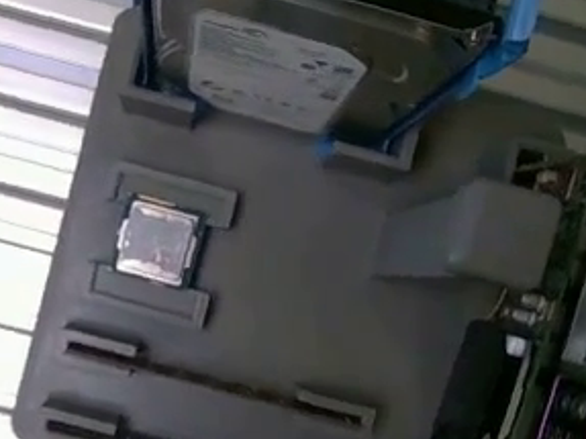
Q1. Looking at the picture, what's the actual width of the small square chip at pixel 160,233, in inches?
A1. 1.4 in

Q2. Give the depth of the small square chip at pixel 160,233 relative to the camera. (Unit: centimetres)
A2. 35.7 cm

